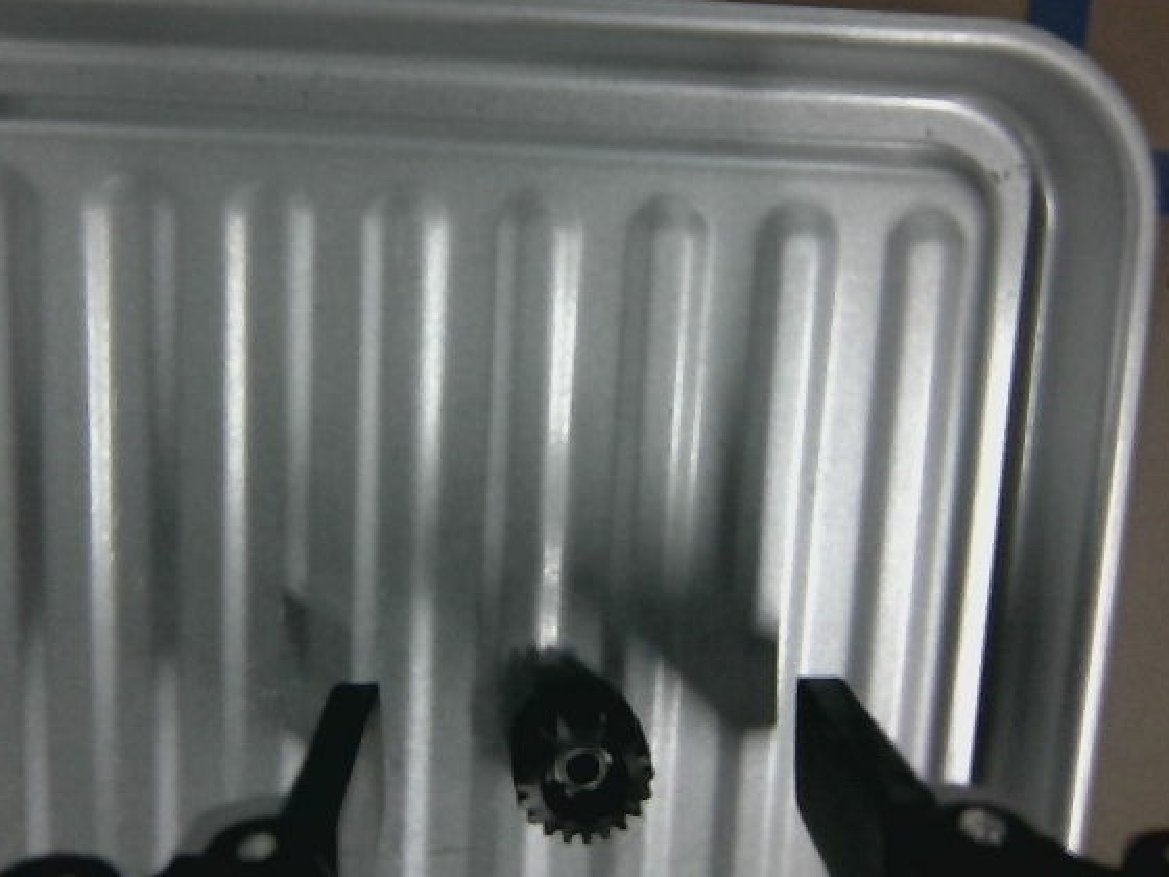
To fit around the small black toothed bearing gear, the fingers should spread 21 millimeters.
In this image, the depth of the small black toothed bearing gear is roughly 148 millimeters.
